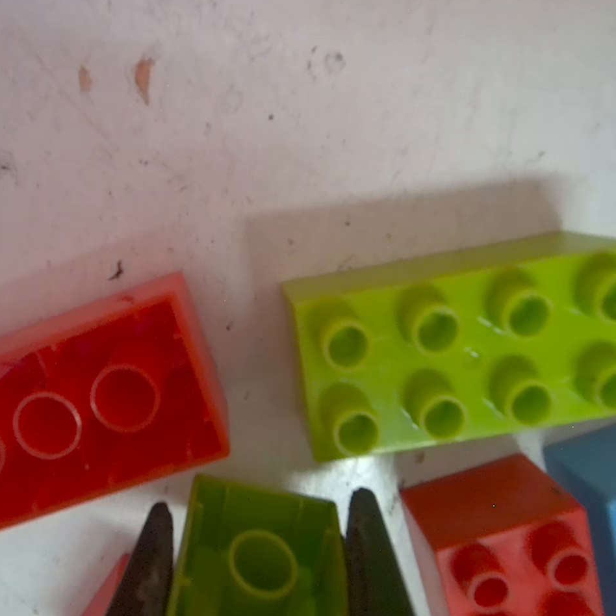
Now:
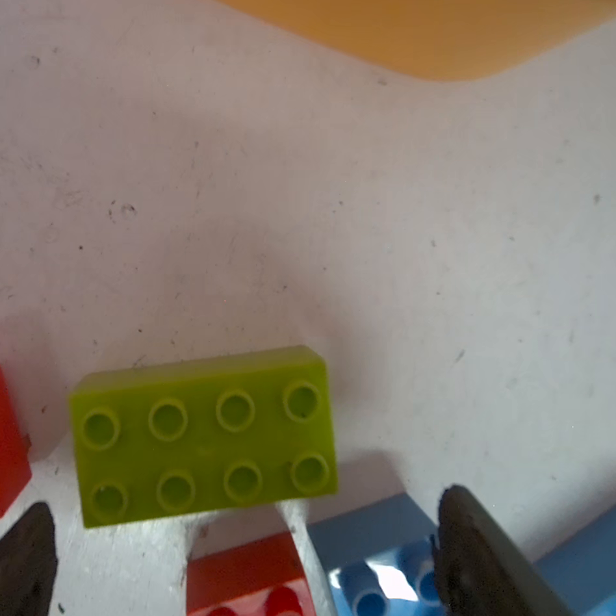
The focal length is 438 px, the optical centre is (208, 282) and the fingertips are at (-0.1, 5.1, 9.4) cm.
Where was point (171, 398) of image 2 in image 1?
[442, 303]
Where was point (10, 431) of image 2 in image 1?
[207, 354]
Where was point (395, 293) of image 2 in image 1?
out of view
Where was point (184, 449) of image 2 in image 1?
[457, 366]
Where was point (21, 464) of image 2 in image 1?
[221, 392]
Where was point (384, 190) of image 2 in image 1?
out of view
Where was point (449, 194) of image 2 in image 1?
out of view
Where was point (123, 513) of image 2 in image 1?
[375, 446]
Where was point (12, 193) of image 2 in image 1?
[179, 46]
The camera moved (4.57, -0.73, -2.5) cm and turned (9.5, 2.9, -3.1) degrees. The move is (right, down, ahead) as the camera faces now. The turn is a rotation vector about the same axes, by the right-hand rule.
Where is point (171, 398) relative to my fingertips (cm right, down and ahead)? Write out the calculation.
Match in image 1: (442, 303)
Lens distortion: small
With the camera's turn undone = (442, 303) rotated by (-9.5, -2.9, 3.1) degrees = (416, 388)
Parallax in x = 416 − 171 = 245 px
Pixels from centre = 416 − 208 = 208 px
Depth = (focal length × move right − pixels from centre × move ahead) ÷ parallax = (438 × 4.57 − 208 × (-2.5)) ÷ 245 = (2001.66 − (-520)) ÷ 245 = 2521.66 ÷ 245 = 10.3 cm
Right of the camera = (x − centre x) × depth ÷ focal length = (171 − 208) × 10.3 ÷ 438 = -0.9 cm
Down from the camera = (y − centre y) × depth ÷ focal length = (398 − 282) × 10.3 ÷ 438 = 2.7 cm
Offset = (right, down, depth) − fingertips = (-0.9, 2.7, 10.3) − (-0.1, 5.1, 9.4) = (-0.8, -2.4, 0.9) cm
Between the fingers? no
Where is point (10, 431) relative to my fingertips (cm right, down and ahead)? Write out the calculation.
Match in image 1: (207, 354)
Lens distortion: small
With the camera's turn undone = (207, 354) rotated by (-9.5, -2.9, 3.1) degrees = (178, 431)
Parallax in x = 178 − 10 = 168 px
Pixels from centre = 178 − 208 = -30 px
Depth = (focal length × move right − pixels from centre × move ahead) ÷ parallax = (438 × 4.57 − (-30) × (-2.5)) ÷ 168 = (2001.66 − 75) ÷ 168 = 1926.66 ÷ 168 = 11.5 cm
Right of the camera ≈ -5.2 cm
Down from the camera ≈ 3.6 cm
Offset = (right, down, depth) − fingertips = (-5.2, 3.6, 11.5) − (-0.1, 5.1, 9.4) = (-5.1, -1.5, 2.1) cm
Between the fingers? no
